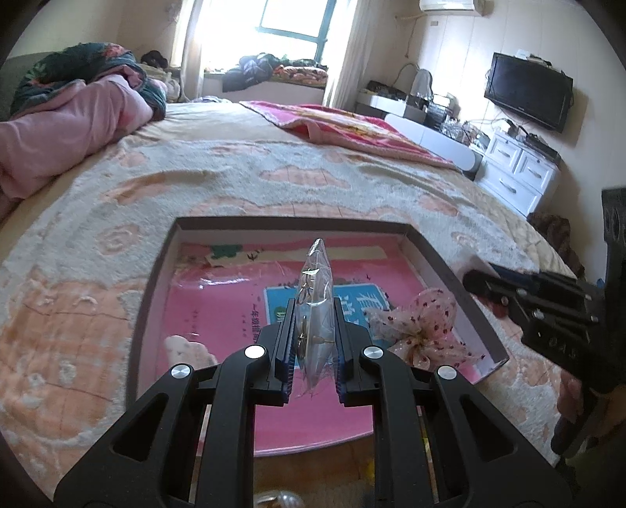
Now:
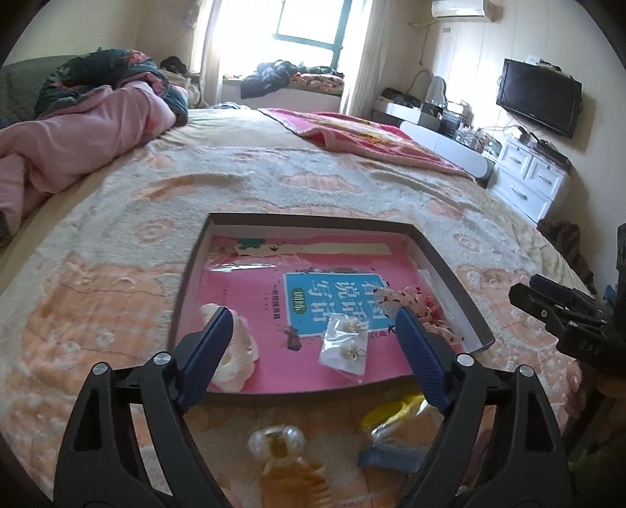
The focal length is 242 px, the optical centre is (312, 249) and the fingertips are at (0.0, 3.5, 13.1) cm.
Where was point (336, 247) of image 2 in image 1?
[324, 252]
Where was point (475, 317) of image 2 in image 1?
[485, 331]
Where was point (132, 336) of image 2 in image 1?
[94, 369]
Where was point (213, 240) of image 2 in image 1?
[182, 249]
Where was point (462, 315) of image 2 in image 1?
[471, 328]
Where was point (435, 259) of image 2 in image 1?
[437, 263]
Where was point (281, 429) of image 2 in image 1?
[275, 496]
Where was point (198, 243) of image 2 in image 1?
[163, 253]
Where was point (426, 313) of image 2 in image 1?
[434, 331]
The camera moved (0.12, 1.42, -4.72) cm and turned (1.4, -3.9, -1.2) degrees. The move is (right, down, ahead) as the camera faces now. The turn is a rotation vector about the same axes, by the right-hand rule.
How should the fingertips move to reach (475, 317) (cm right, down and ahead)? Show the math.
In image 1: (485, 331)
Lens distortion: too large to triangulate
Depth ≈ 22.1 cm
Right of the camera ≈ 18.5 cm
Down from the camera ≈ 7.8 cm
Offset = (right, down, depth) - fingertips = (18.5, 7.8, 22.1) - (0.0, 3.5, 13.1) = (18.5, 4.3, 9.0) cm
Between the fingers? no
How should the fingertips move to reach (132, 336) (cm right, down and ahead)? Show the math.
In image 1: (94, 369)
Lens distortion: too large to triangulate
Depth ≈ 17.2 cm
Right of the camera ≈ -17.3 cm
Down from the camera ≈ 8.3 cm
Offset = (right, down, depth) - fingertips = (-17.3, 8.3, 17.2) - (0.0, 3.5, 13.1) = (-17.3, 4.8, 4.1) cm
Between the fingers? no
